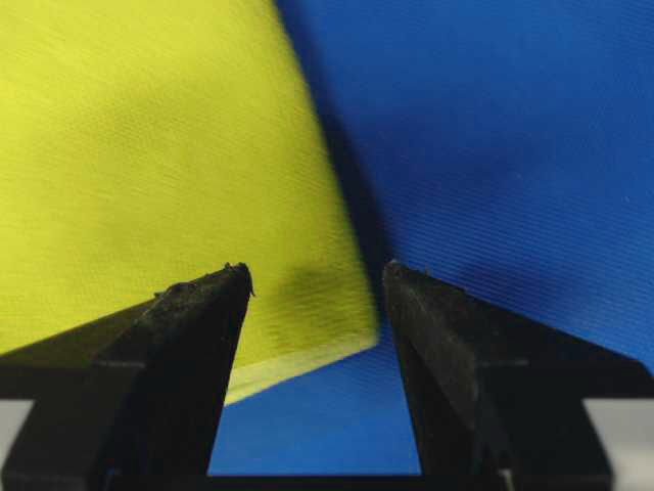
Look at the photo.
Find the distance between the towel located at <154, 163> and the camera. [mm] No need to be exact. Tell me briefly.
Depth: 189 mm.
What is the depth value of the surface at <385, 331> (mm)? No need to be exact. Tell me briefly.
About 187 mm from the camera.
Camera distance of the surface at <496, 472> (mm)? No need to be exact. Tell me briefly.
I'd say 80 mm.
For the log: distance between the towel located at <154, 163> and the surface at <385, 331> (mm)? No need to be exact. Tell me briefly.
Approximately 81 mm.
How far off is the surface at <230, 435> from whoever took this picture (mm)? No need to be exact. Tell me briefly.
Depth: 192 mm.
What's the camera depth reading for the surface at <66, 126> (mm)? No need to be exact. Tell me briefly.
Roughly 192 mm.
How far from the surface at <230, 435> is the surface at <437, 403> (mm)? No need to be exact. Tell me briefly.
I'd say 89 mm.
Estimate how far from the lens the surface at <437, 403> is. [mm] No need to be exact. Tell me briefly.
I'd estimate 121 mm.
